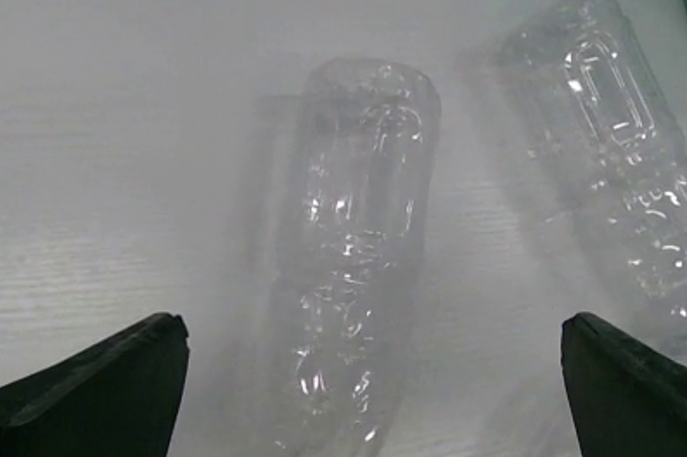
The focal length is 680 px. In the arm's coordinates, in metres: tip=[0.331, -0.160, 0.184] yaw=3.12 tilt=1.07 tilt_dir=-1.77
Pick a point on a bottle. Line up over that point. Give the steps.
Bottle: at (590, 102)
Going straight down, the gripper lands at: (267, 340)
Error right in the image ≈ 0.165 m
Error up in the image ≈ 0.127 m
Image right, in the arm's axes = (cos(yaw), sin(yaw)) = (cos(3.12), sin(3.12)) = (-1.000, 0.022)
Image up, in the arm's axes = (-sin(yaw), cos(yaw)) = (-0.022, -1.000)
Move = error right * image right + error up * image up = 0.165 * (-1.000, 0.022) + 0.127 * (-0.022, -1.000) = (-0.168, -0.123) m
Goal = tip + move = (0.331, -0.160) + (-0.168, -0.123) = (0.163, -0.283) m
Length of the move = sqrt((-0.168)^2 + (-0.123)^2) = 0.208 m
Lined up before moving (within 0.02 m)? 0.208 >= 0.02, so no
